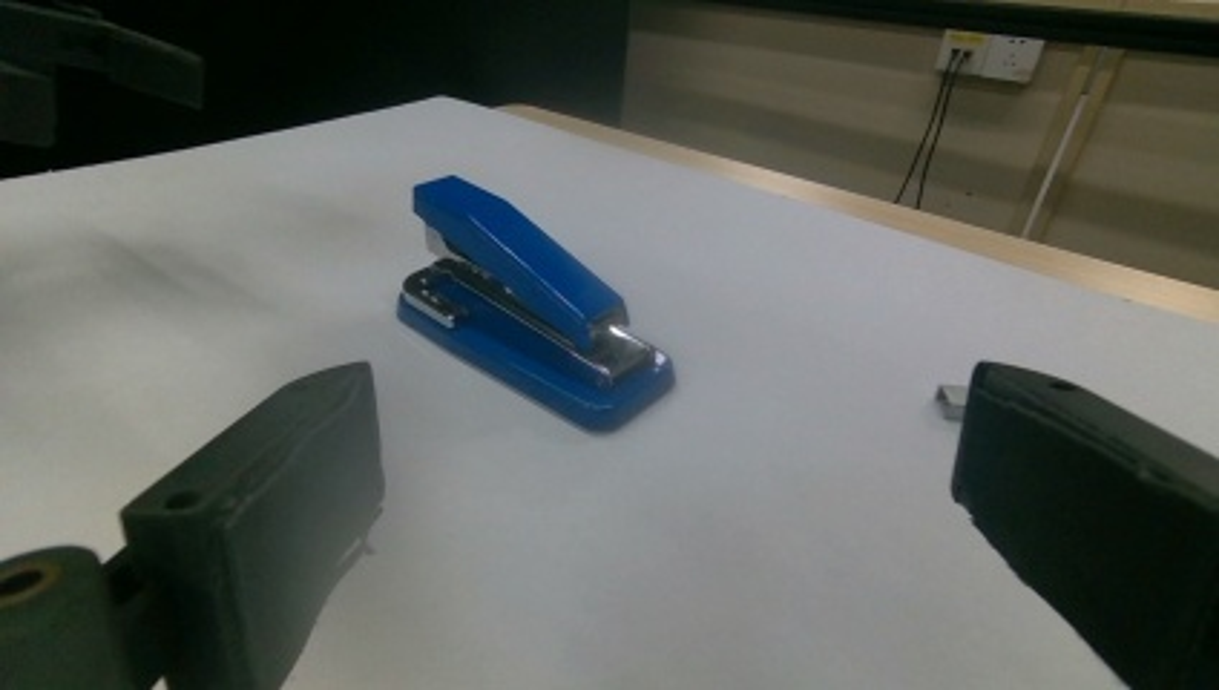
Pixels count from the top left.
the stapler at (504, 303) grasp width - 6 centimetres
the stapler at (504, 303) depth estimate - 26 centimetres
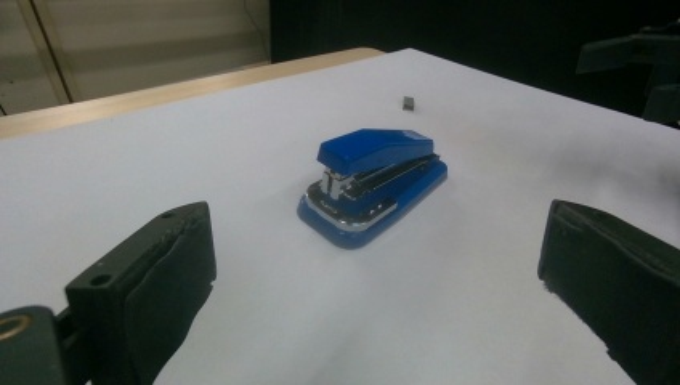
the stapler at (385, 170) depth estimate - 25 centimetres
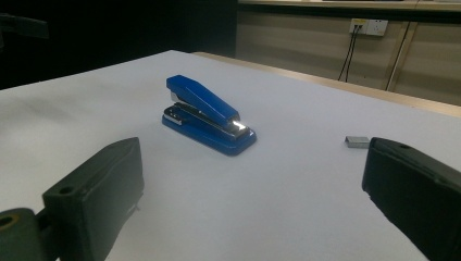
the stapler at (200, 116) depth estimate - 29 centimetres
